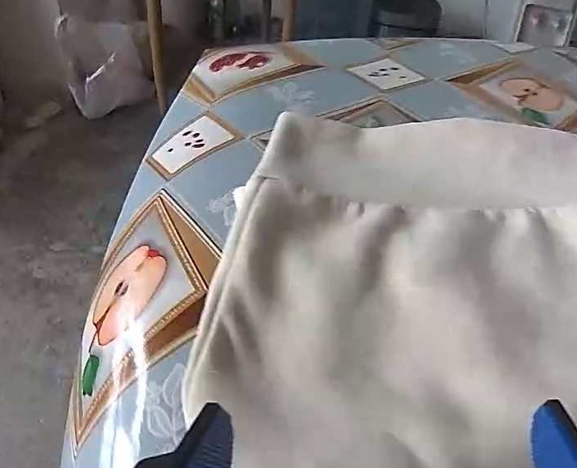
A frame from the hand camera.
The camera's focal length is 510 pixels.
Input: Please tell me the depth of the spot at (78, 282) as seen from the camera. I need it in meters. A rough figure will do. Leave out the unit.
Output: 0.92
Input: Farther one, the spot at (494, 379) or the spot at (73, 348)?
Output: spot at (73, 348)
Input: Is the spot at (405, 343) nearer the camera than the spot at (250, 146), or is it the reverse?
Output: spot at (405, 343)
Input: closer one? the spot at (533, 205) / the spot at (3, 143)
Output: spot at (533, 205)
Input: Tell me the distance between the spot at (250, 146) and the spot at (78, 282). I need it in meters. A rough figure will do. Leave out the unit.
Output: 0.69
